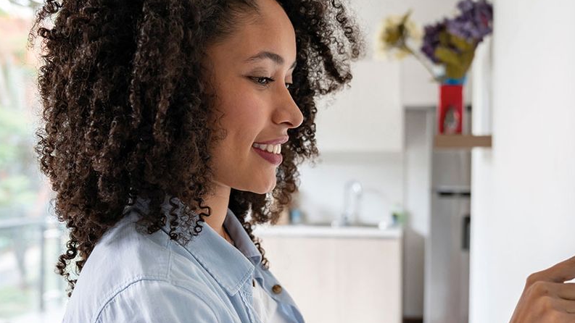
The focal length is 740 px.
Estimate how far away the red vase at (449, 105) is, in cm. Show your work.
Edges: (451, 81), (451, 134)
Physical size ≈ 21.0 cm
Apparent size = 134 − 81 = 53 px
Depth = focal length × physical size ÷ apparent size = 740 × 21.0 ÷ 53 = 293.2 cm
